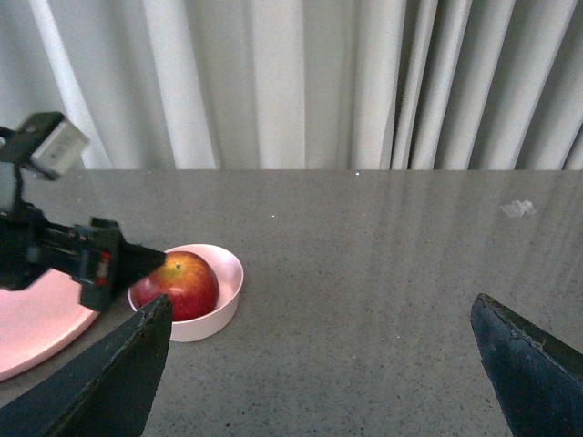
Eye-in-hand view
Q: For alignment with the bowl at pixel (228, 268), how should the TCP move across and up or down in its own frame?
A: 0.082 meters left / 0.185 meters down.
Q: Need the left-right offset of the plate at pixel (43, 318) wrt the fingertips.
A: 0.281 meters left.
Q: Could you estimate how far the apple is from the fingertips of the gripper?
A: Around 0.279 meters.
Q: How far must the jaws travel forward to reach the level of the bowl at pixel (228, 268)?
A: Around 0.260 meters.
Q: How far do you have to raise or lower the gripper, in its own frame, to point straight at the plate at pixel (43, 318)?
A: 0.218 meters down.
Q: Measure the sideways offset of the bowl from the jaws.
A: 0.082 meters left.
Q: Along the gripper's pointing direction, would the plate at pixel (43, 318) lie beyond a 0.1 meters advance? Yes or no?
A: Yes.
